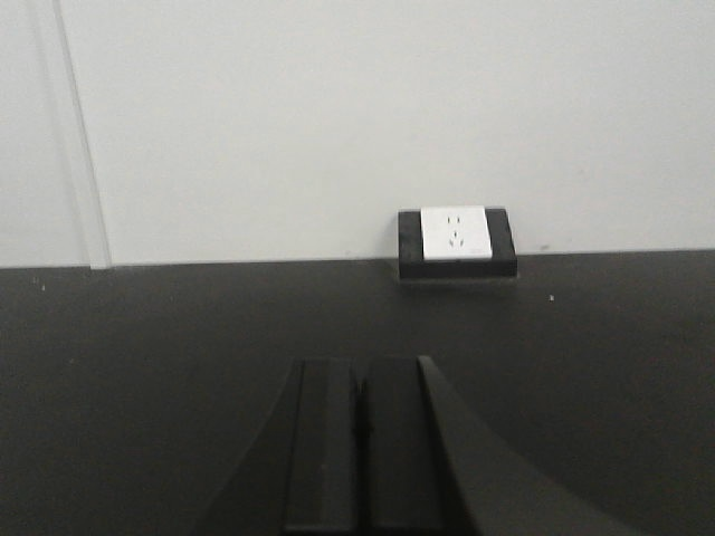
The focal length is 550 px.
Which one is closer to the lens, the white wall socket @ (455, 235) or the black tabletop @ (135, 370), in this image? the black tabletop
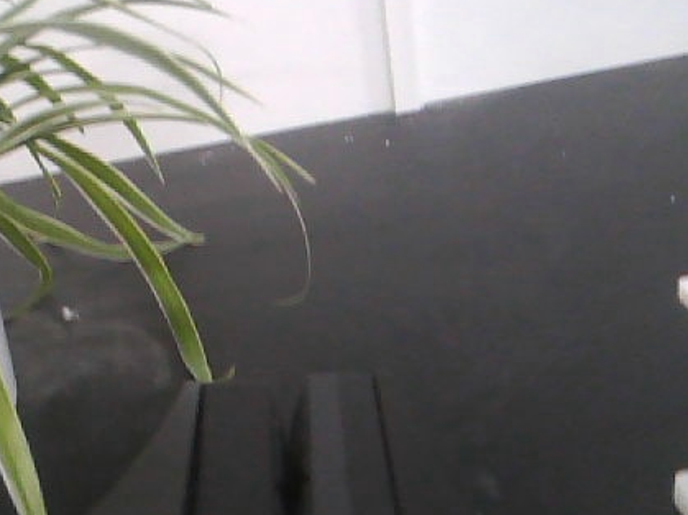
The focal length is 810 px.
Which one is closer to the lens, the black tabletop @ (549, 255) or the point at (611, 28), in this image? the black tabletop @ (549, 255)
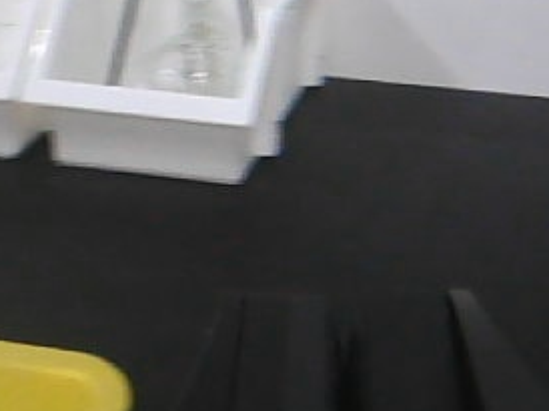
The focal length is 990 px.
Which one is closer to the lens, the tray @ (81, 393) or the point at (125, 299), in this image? the tray @ (81, 393)
